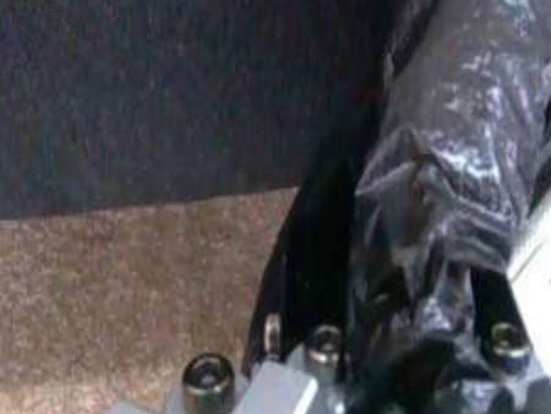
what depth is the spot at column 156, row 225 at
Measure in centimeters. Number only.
43.7
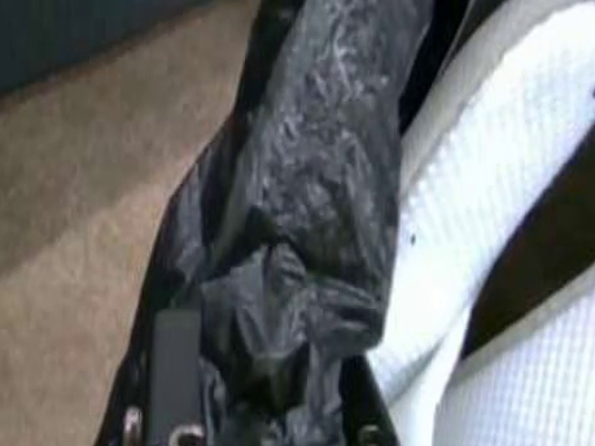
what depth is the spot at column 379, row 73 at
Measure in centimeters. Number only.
12.6
